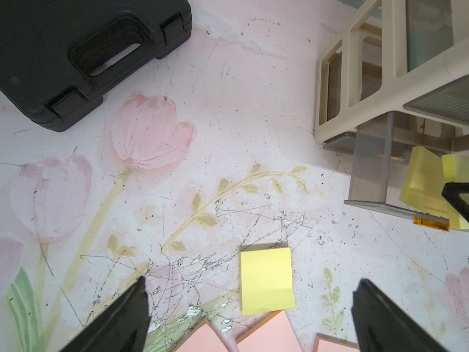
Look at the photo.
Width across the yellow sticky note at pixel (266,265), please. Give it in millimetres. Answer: Looks like 76 millimetres.
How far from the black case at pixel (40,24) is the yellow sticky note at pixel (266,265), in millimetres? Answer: They're about 386 millimetres apart.
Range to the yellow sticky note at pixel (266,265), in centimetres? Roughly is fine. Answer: Around 33 centimetres.
